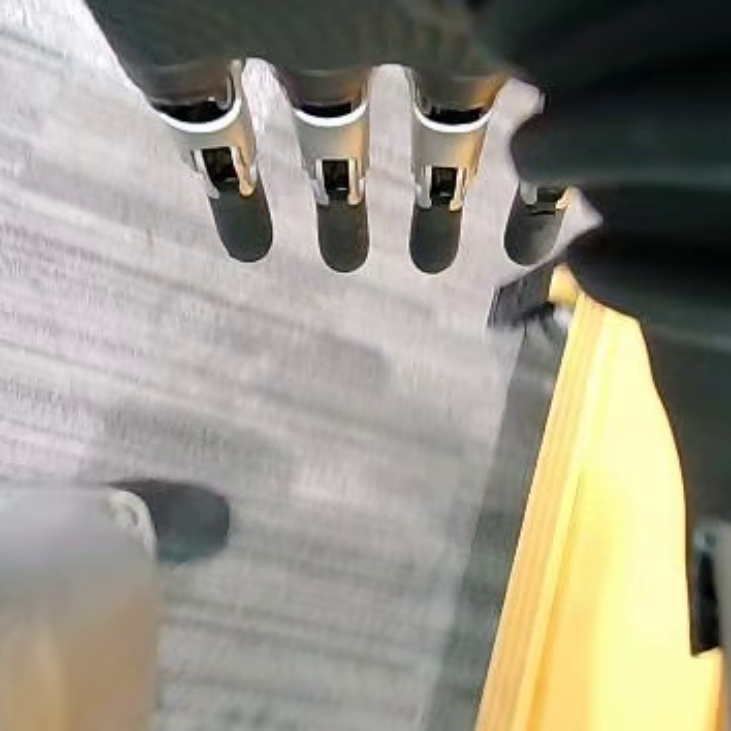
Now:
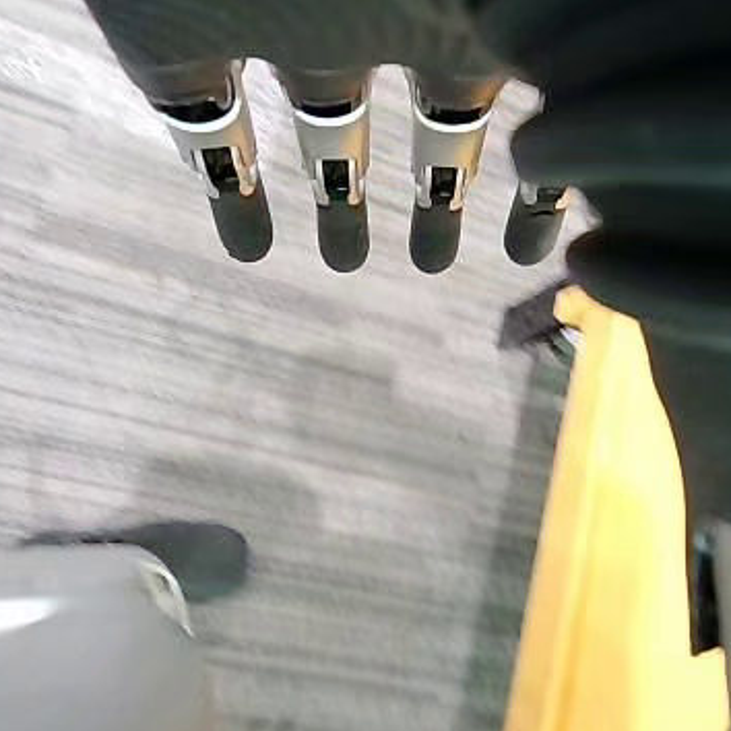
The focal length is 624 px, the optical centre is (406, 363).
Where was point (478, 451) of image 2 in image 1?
[464, 427]
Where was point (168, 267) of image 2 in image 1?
[159, 225]
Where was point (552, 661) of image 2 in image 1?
[529, 630]
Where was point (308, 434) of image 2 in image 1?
[294, 400]
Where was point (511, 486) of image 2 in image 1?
[496, 463]
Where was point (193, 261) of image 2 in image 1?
[184, 220]
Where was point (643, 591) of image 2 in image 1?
[622, 564]
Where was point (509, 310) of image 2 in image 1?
[501, 288]
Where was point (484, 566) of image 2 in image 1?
[466, 540]
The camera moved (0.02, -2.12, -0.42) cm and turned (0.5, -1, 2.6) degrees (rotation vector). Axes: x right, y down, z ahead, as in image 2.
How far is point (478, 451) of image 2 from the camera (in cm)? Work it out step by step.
In image 1: (464, 427)
Lens distortion: small
Corrected for the turn = (464, 427) rotated by (-0.5, 1, -2.6) degrees = (478, 430)
Parallax in y = 430 - 451 = -21 px
Pixels from centre = 430 - 363 = 67 px
Depth = (focal length * move down - pixels from centre * move ahead) / parallax = (624 * (-2.12) - 67 * (-0.42)) / (-21) = (-1322.88 - (-28.14)) / (-21) = -1294.74 / (-21) = 61.7 cm
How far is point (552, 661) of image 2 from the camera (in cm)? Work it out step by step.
In image 1: (529, 630)
Lens distortion: small
Corrected for the turn = (529, 630) rotated by (-0.5, 1, -2.6) degrees = (553, 631)
Parallax in y = 631 - 661 = -30 px
Pixels from centre = 631 - 363 = 268 px
Depth = (focal length * move down - pixels from centre * move ahead) / parallax = (624 * (-2.12) - 268 * (-0.42)) / (-30) = (-1322.88 - (-112.56)) / (-30) = -1210.32 / (-30) = 40.3 cm
